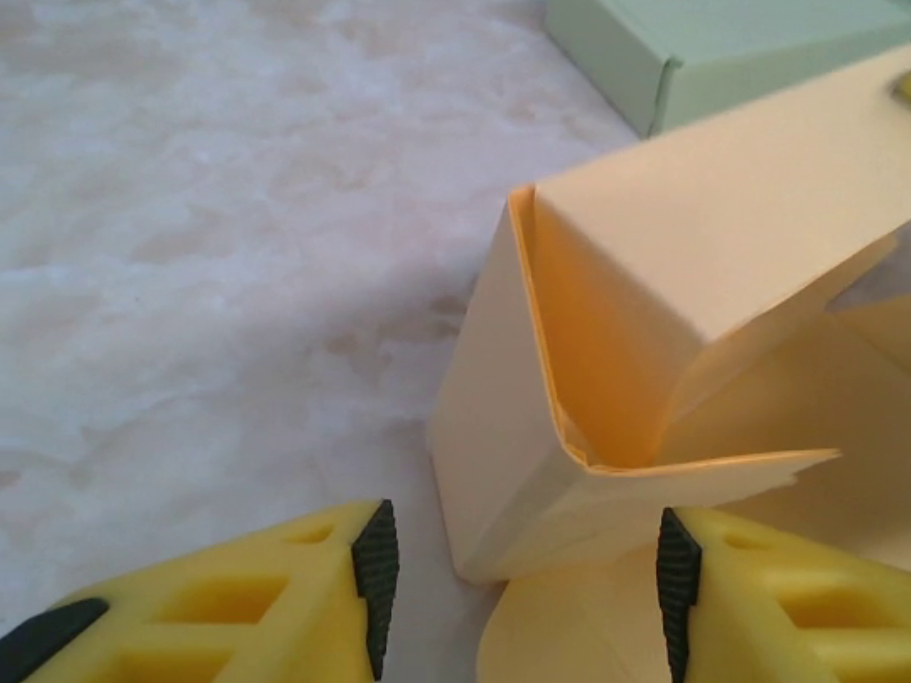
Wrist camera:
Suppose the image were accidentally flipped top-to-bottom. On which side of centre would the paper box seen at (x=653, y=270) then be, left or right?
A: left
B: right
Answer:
B
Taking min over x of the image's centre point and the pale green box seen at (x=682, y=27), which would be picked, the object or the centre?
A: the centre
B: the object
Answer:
A
